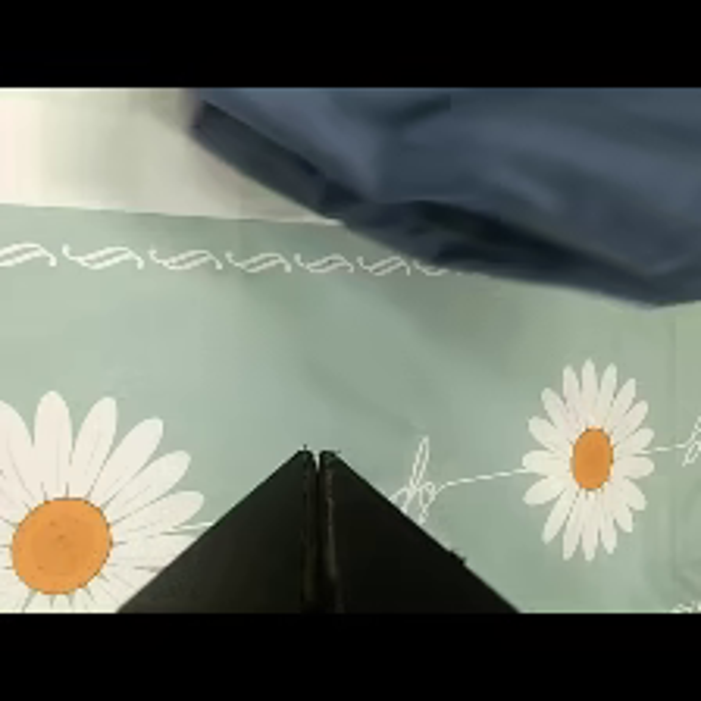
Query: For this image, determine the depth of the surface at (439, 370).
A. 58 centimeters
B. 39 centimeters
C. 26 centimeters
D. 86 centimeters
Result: B
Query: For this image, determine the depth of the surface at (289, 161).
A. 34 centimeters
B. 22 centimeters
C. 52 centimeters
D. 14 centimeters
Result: A
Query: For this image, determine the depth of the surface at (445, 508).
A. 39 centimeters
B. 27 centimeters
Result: A
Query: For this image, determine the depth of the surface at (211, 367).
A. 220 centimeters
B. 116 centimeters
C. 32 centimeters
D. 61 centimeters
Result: C
